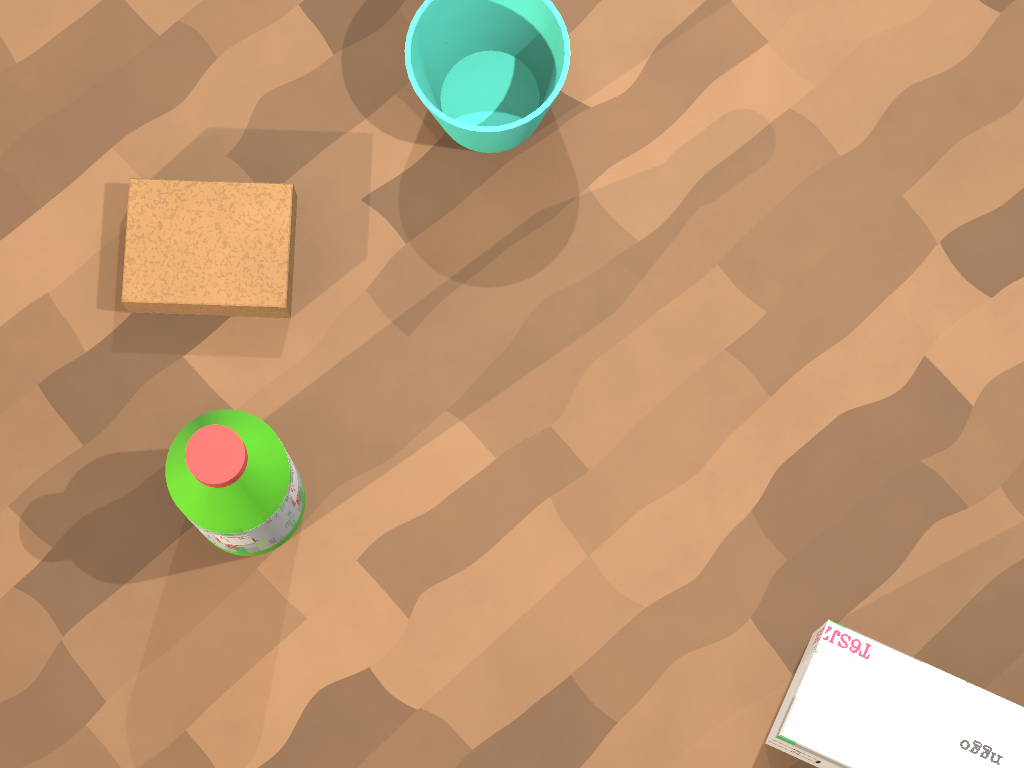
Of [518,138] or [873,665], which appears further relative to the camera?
[518,138]

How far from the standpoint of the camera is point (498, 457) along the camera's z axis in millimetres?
1465

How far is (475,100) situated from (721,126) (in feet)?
0.464

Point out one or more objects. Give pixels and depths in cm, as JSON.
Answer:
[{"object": "box", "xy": [209, 248], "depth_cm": 145.8}, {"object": "bottle", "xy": [235, 482], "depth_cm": 132.0}]

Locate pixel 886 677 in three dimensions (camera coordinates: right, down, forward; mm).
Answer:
(194, 152, 1360)

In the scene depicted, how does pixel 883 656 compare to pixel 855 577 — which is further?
pixel 855 577

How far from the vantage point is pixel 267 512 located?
134.7 centimetres

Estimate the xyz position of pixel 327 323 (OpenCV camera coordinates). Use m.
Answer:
(-0.104, -0.034, 1.480)

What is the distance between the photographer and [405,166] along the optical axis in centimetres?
149.6

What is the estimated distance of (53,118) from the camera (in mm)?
1503

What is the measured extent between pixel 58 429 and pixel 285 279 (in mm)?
154

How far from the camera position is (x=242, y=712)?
4.723 ft

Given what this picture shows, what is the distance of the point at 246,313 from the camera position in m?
1.472

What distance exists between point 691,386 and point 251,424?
0.267m

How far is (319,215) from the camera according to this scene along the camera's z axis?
4.893 ft

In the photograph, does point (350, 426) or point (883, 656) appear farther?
point (350, 426)

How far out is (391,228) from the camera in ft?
4.888

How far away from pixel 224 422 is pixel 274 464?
3.3cm
